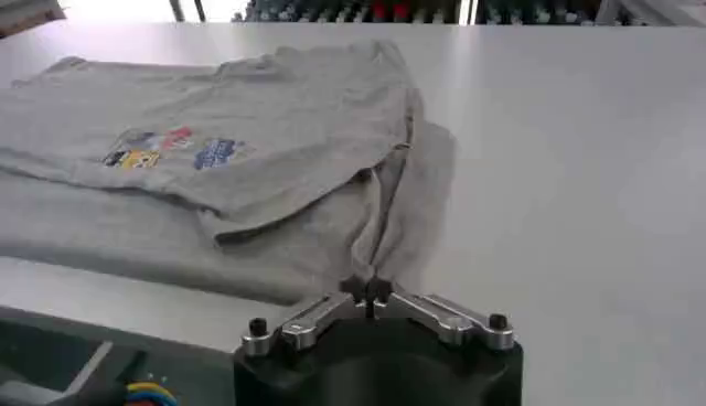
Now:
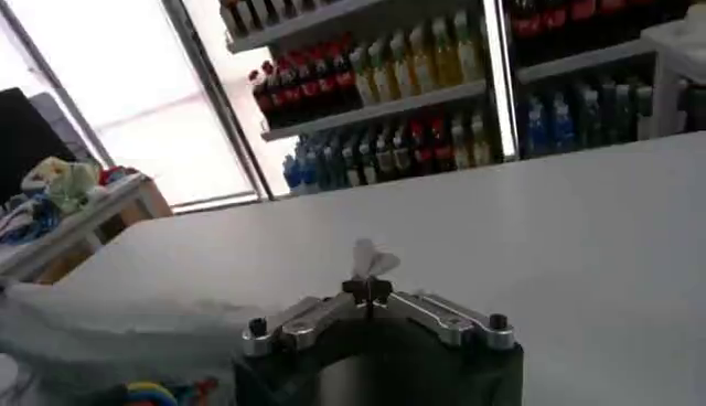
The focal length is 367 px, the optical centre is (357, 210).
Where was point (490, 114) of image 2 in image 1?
[451, 15]
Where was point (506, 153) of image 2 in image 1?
[458, 56]
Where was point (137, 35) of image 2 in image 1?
out of view
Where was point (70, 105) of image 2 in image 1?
out of view
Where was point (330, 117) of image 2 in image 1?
out of view
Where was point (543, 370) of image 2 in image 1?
[476, 140]
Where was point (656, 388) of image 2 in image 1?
[551, 152]
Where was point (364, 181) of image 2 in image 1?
hidden
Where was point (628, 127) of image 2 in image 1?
hidden
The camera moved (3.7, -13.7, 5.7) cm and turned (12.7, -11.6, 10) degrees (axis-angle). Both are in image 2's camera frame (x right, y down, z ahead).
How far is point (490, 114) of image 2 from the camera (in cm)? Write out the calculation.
Same point in image 1: (451, 15)
Lens distortion: small
With the camera's turn undone = (451, 15) rotated by (-12.7, 11.6, -10) degrees = (494, 82)
Shift in y = 82 - 114 = -32 px
Pixels from centre = 82 - 210 = -128 px
Depth = (focal length * move down - pixels from centre * move ahead) / shift = (367 * (-13.7) - (-128) * 5.7) / (-32) = (-5027.9 - (-729.6)) / (-32) = -4298.3 / (-32) = 134.3 cm
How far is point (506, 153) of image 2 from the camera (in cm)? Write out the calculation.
Same point in image 1: (458, 56)
Lens distortion: small
With the camera's turn undone = (458, 56) rotated by (-12.7, 11.6, -10) degrees = (511, 116)
Shift in y = 116 - 153 = -37 px
Pixels from centre = 116 - 210 = -94 px
Depth = (focal length * move down - pixels from centre * move ahead) / shift = (367 * (-13.7) - (-94) * 5.7) / (-37) = (-5027.9 - (-535.8)) / (-37) = -4492.1 / (-37) = 121.4 cm
